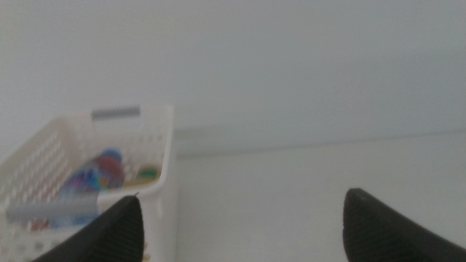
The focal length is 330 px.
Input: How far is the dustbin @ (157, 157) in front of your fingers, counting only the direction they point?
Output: approximately 39.3 centimeters
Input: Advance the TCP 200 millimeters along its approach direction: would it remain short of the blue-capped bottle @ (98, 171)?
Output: yes
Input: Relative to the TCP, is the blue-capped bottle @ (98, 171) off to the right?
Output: no
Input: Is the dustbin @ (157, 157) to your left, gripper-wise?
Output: yes
